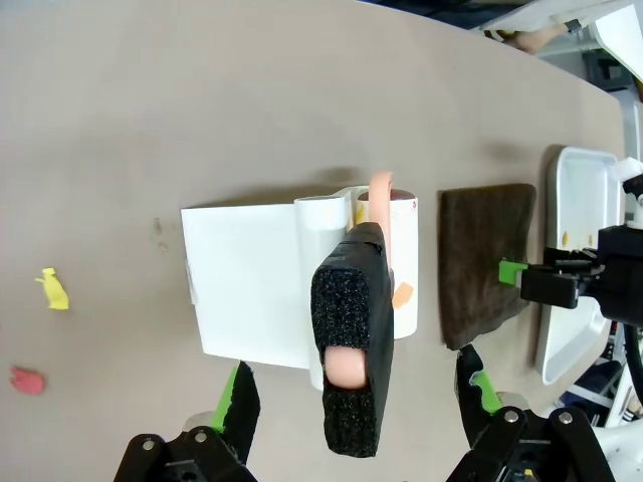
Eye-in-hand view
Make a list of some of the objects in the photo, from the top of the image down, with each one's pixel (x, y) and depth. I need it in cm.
1. white tray: [584, 199]; 49.7 cm
2. brown cloth: [481, 227]; 35.1 cm
3. yellow toy figurine: [56, 295]; 19.4 cm
4. black eraser: [352, 306]; 11.9 cm

